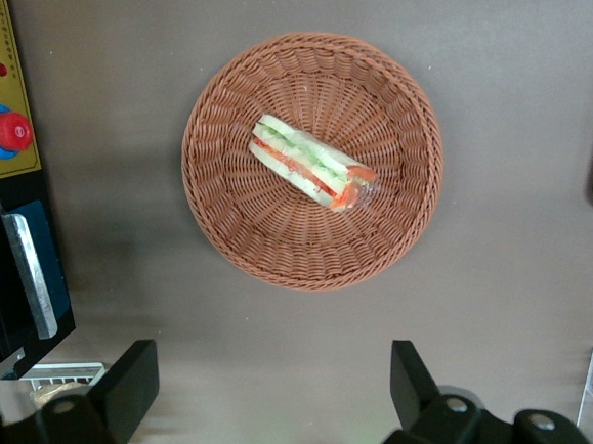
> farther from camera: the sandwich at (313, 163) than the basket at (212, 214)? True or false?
false
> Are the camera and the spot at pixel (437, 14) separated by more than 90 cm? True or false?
false
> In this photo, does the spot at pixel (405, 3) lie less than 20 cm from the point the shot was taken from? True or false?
false
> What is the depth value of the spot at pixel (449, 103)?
That's 46.3 cm.
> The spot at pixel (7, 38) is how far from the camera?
Roughly 44.9 cm from the viewpoint.
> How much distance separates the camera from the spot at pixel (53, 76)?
Maybe 48.7 cm.
